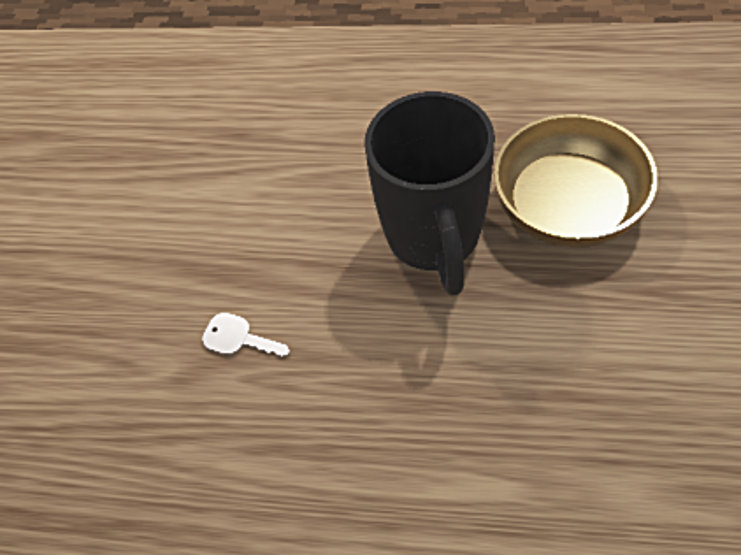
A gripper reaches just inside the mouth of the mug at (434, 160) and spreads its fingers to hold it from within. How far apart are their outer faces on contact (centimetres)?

Roughly 6.3 cm

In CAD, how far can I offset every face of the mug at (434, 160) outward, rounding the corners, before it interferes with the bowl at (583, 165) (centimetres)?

Roughly 0.8 cm

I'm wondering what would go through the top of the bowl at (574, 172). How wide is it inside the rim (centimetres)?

Roughly 9.1 cm

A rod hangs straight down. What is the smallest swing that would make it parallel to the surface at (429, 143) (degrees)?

Roughly 3 degrees

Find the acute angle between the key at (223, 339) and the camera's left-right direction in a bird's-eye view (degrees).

Roughly 21 degrees

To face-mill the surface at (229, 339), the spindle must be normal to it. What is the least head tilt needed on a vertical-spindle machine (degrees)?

Roughly 1 degree

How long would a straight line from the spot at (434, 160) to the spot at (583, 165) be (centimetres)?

Roughly 10.0 cm

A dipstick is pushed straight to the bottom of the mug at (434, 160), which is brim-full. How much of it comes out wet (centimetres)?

Roughly 8.4 cm

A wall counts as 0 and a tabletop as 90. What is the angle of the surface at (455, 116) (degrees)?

Roughly 1 degree

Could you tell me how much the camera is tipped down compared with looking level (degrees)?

Roughly 57 degrees

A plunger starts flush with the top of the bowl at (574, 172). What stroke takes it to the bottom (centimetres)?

Roughly 2.2 cm

